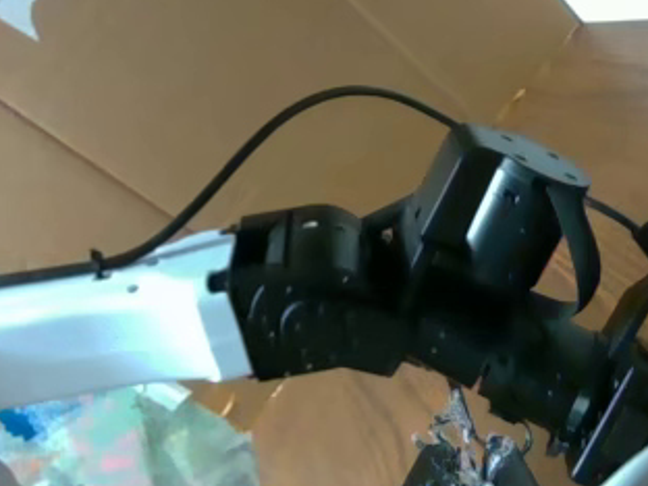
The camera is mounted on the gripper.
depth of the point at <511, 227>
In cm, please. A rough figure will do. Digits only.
29

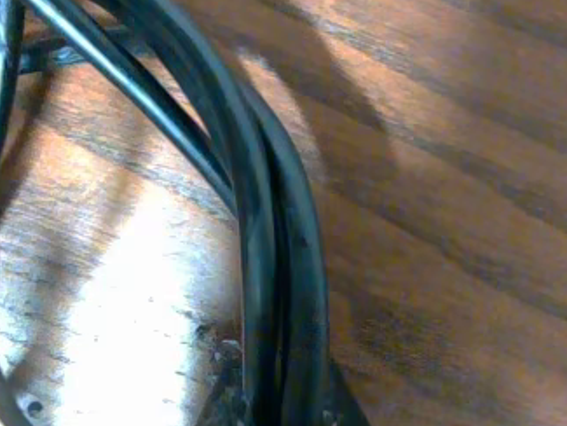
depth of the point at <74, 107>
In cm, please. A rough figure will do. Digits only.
10

